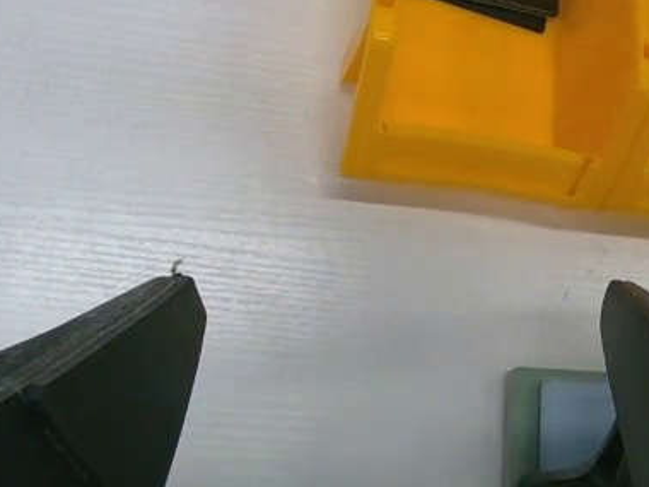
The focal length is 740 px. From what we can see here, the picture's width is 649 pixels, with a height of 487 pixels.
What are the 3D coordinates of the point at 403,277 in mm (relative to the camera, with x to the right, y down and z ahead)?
(37, 15, 334)

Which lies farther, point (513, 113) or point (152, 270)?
point (513, 113)

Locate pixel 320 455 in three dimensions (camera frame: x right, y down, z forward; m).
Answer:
(-0.001, 0.088, 0.315)

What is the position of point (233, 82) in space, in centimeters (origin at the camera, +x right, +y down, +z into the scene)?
(-4.0, -7.2, 33.7)

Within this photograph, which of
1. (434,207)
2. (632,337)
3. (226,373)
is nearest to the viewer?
(632,337)

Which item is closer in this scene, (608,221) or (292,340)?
(292,340)

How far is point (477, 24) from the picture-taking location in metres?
0.360

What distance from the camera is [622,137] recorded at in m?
0.296

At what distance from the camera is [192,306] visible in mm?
151

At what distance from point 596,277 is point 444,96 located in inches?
4.53

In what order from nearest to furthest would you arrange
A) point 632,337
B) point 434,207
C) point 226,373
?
point 632,337
point 226,373
point 434,207

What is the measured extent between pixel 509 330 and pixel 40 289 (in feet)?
0.656

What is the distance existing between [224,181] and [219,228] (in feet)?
0.067

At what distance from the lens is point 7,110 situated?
0.321m

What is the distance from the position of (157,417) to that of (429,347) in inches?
8.36

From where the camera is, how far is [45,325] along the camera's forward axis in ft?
1.011

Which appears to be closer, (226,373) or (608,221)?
(226,373)

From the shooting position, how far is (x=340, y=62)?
34.7cm

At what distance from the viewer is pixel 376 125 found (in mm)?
295

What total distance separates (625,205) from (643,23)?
0.084m

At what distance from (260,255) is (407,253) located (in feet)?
0.215

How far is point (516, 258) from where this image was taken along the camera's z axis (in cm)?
34.4

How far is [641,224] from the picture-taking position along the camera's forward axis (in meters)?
0.357
